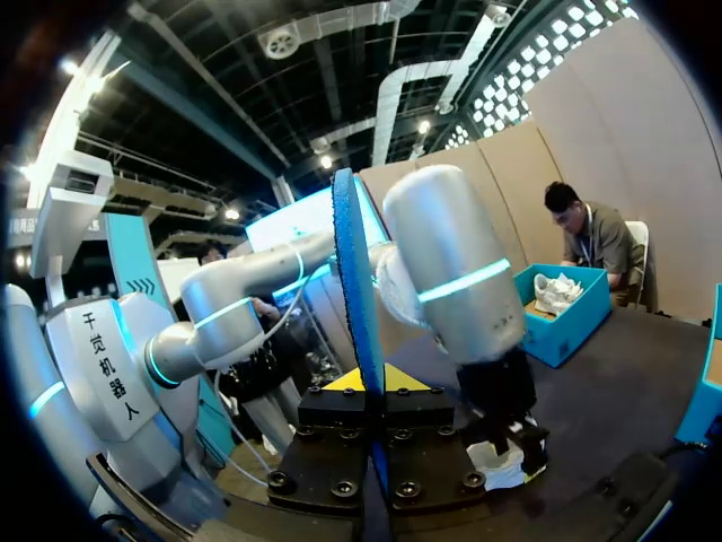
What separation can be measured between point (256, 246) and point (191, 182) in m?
3.715

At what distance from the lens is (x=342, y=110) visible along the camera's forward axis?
401.3 centimetres

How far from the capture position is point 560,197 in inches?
35.95

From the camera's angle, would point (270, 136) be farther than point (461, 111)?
No

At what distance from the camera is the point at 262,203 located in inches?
212.90

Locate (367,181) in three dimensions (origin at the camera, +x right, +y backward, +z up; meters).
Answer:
(-0.088, -1.962, 0.846)

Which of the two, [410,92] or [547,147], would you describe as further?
[410,92]

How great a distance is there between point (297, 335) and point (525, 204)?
110.88 inches

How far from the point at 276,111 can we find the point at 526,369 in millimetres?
4704

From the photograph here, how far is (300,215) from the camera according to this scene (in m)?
1.801

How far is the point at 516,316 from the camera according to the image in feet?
0.602

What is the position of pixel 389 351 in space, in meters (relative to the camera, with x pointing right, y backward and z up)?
(0.116, -2.125, -0.683)

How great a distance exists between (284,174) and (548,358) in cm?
603.0

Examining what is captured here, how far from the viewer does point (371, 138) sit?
5.201 m

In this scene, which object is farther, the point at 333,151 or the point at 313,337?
the point at 333,151

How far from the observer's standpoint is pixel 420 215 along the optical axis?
0.198 m

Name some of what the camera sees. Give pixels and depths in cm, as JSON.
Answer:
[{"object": "insole", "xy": [349, 294], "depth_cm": 7.8}]

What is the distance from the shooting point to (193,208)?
4008 millimetres
